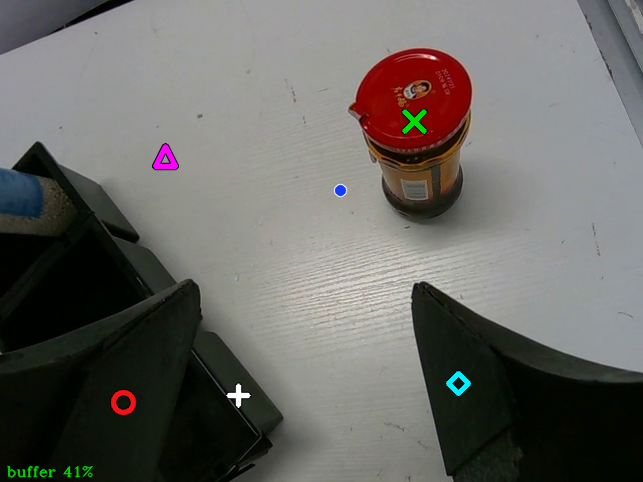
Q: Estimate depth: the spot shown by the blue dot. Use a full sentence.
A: By my estimate, the spot shown by the blue dot is 15 inches from the camera.
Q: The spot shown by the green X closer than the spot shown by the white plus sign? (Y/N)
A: Y.
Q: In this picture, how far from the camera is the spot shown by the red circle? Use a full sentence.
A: The scene depth at the spot shown by the red circle is 4 inches.
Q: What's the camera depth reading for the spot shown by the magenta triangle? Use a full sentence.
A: The z-distance from the camera to the spot shown by the magenta triangle is 17 inches.
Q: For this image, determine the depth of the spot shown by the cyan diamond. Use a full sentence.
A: The distance from the camera to the spot shown by the cyan diamond is 4 inches.
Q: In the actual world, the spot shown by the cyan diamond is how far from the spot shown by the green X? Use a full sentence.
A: In the real scene, the spot shown by the cyan diamond and the spot shown by the green X are separated by 6 inches, point to point.
